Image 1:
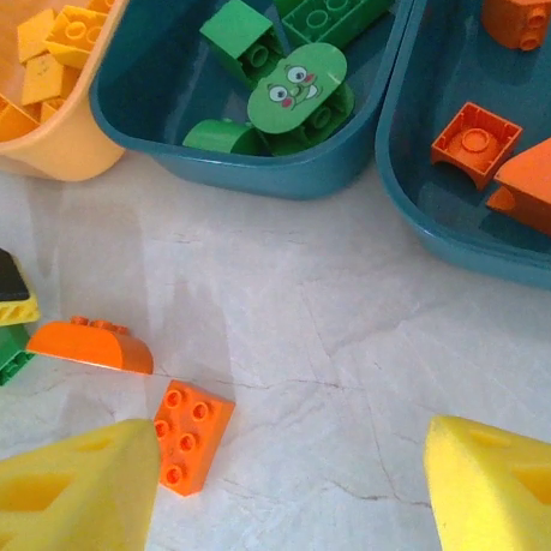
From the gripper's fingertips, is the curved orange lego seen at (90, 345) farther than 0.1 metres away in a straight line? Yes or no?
Yes.
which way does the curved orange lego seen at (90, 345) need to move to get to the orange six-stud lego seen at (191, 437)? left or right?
Right.
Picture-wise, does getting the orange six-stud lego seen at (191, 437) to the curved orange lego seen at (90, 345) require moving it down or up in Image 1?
Up.
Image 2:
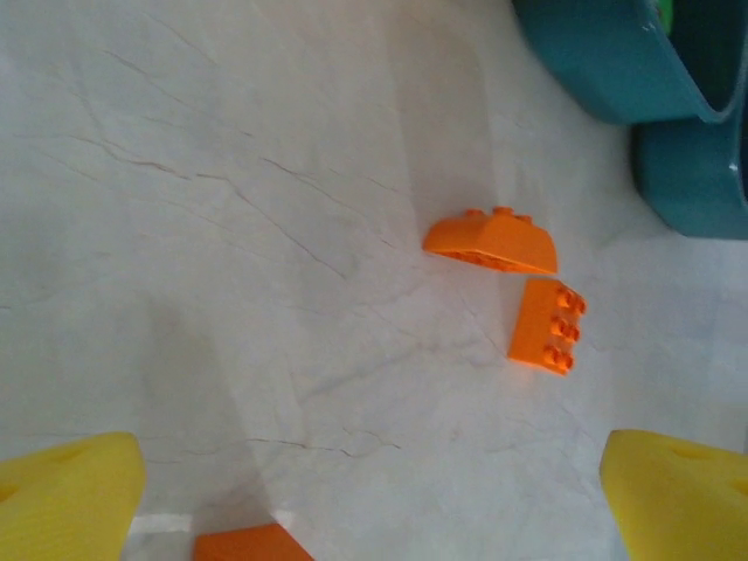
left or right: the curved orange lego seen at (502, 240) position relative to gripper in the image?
Right.
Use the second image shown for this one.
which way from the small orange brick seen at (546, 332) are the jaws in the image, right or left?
Left.
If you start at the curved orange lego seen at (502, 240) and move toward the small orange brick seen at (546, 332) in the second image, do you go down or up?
Down.
